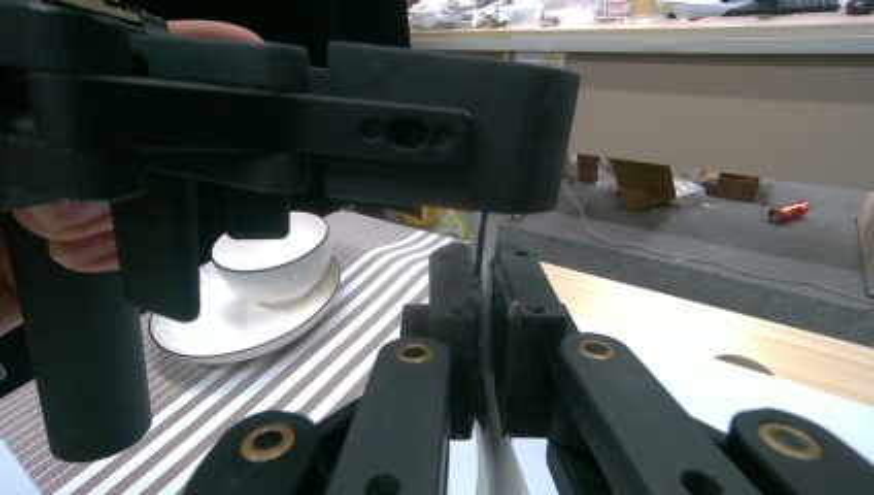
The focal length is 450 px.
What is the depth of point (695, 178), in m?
2.02
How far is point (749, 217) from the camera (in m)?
1.80
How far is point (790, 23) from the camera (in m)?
1.19
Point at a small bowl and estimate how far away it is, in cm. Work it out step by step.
Location: (271, 271)
Endpoints: (225, 280), (329, 245)
Apparent size = √((329 − 225)² + (280 − 245)²) = 110 px
True size ≈ 9.9 cm
Depth = focal length × true size ÷ apparent size = 450 × 9.9 ÷ 110 = 40.5 cm
